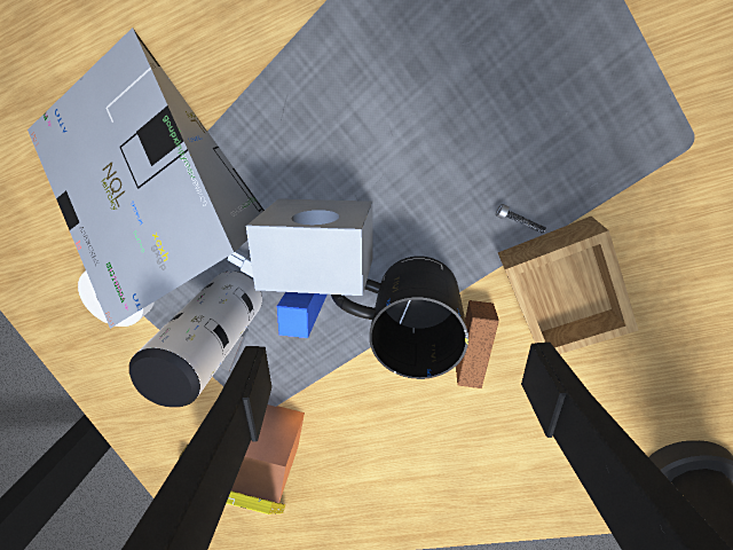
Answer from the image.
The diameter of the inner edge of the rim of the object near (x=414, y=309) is 7.1 centimetres.
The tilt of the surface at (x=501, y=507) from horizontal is 0°.
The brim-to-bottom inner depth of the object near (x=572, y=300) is 2.7 centimetres.
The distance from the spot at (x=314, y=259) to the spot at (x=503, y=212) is 15.6 centimetres.
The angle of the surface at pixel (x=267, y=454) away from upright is 0°.
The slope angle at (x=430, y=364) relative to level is 90°.
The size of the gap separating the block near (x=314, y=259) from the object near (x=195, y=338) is 4.2 centimetres.
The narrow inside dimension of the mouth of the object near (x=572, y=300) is 6.2 centimetres.
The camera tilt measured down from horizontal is 63°.
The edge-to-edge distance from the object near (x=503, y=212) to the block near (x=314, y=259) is 10.2 centimetres.
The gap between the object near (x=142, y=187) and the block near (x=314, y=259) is 0.9 centimetres.
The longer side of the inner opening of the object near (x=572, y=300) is 7.9 centimetres.
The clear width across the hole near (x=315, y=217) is 3.6 centimetres.
